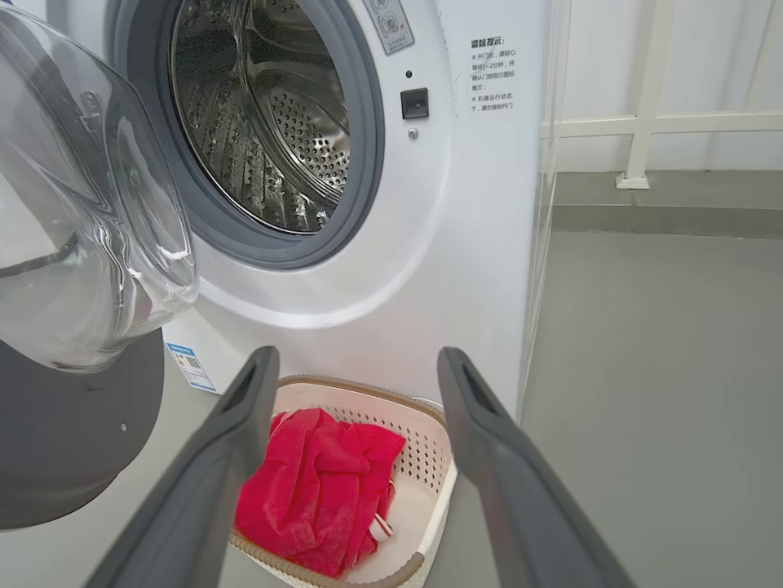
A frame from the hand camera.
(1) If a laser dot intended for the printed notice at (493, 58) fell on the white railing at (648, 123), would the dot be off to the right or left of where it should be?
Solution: Right
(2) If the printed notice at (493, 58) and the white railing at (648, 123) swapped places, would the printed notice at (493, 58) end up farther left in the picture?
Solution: No
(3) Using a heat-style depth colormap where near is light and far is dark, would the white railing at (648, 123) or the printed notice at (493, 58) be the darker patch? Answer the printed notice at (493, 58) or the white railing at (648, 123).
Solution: The white railing
